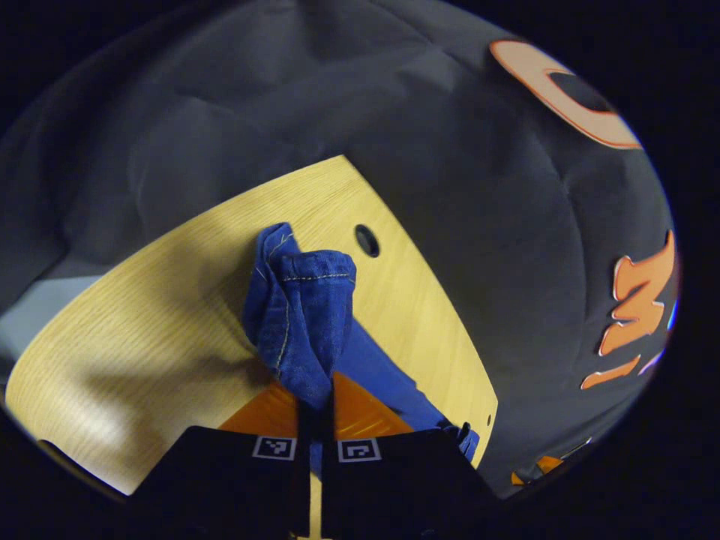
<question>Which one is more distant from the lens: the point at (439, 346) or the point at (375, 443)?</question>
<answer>point at (439, 346)</answer>
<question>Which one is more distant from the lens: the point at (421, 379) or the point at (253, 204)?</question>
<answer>point at (421, 379)</answer>
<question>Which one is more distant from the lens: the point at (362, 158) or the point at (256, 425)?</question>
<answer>point at (362, 158)</answer>
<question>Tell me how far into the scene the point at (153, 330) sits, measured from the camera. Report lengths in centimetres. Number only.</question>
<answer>11.2</answer>
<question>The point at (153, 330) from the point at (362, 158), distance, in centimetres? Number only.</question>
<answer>48.0</answer>
